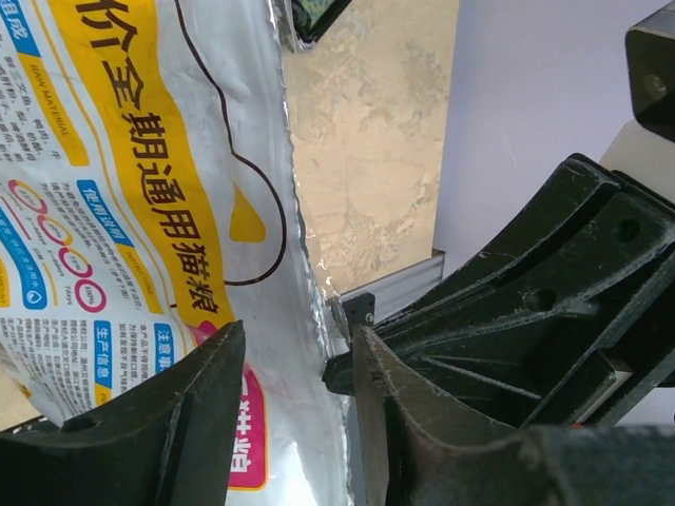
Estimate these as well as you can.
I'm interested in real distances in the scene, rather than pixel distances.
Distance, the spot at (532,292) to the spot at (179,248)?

13.1 centimeters

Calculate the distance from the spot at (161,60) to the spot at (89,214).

7.9 centimeters

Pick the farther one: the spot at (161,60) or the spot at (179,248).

the spot at (179,248)

